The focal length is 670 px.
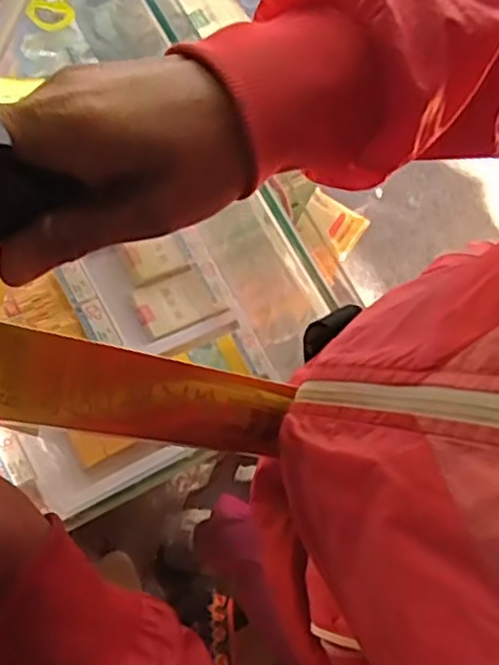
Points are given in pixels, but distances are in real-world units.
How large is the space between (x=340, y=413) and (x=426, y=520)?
7.6 centimetres

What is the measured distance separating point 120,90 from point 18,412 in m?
0.142

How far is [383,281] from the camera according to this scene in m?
1.464

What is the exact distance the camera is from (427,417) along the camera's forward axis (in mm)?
260

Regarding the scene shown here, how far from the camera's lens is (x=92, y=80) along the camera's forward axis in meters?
0.228

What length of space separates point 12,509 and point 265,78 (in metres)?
0.193

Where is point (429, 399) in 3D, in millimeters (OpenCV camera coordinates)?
(62, 26, 262)

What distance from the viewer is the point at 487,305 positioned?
0.260m

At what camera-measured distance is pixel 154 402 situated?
329mm

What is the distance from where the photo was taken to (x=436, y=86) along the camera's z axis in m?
0.271

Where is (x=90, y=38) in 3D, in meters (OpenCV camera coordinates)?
(-0.188, -0.335, 0.766)

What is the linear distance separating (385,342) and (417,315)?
0.056 ft

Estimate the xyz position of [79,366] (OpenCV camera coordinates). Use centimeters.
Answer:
(-8.1, 1.6, 30.5)

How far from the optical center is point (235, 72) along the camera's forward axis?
24.3cm

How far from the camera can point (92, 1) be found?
0.753 meters

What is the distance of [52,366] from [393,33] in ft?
0.614

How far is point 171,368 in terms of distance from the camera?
33.8 centimetres
